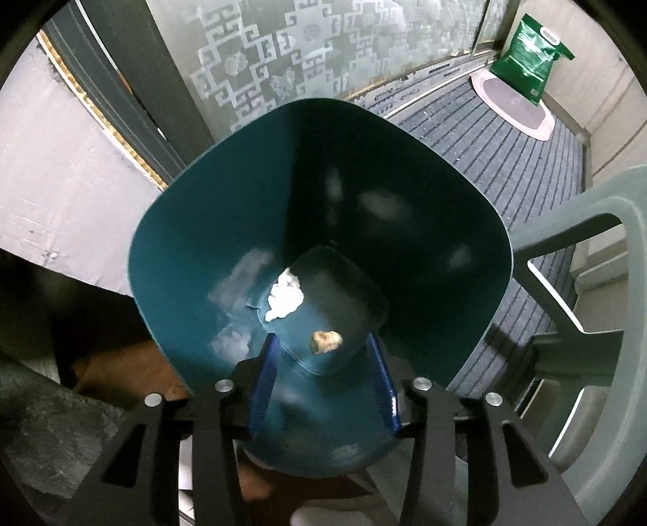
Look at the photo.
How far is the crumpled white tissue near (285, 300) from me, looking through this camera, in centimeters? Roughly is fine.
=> Roughly 38 centimeters from the viewpoint.
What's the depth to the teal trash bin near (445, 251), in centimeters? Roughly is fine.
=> Maybe 21 centimeters.
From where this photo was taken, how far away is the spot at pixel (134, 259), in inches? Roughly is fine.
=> 5 inches from the camera.
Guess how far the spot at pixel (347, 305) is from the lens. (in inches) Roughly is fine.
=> The spot at pixel (347, 305) sits about 15 inches away.
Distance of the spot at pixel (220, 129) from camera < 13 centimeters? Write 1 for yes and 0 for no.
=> 0
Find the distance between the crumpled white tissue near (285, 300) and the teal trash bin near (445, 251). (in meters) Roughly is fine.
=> Looks like 0.25 meters.
